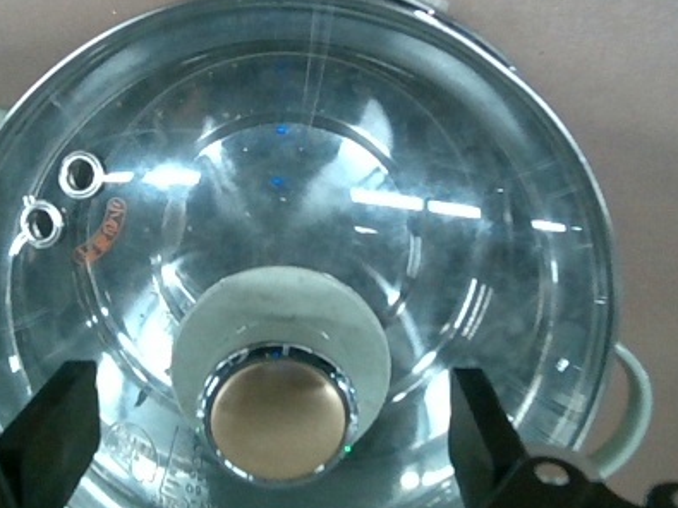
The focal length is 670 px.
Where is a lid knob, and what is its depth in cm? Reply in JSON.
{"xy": [272, 411], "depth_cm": 17.9}
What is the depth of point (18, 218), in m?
0.23
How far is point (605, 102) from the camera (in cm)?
36.7
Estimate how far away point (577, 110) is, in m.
0.37
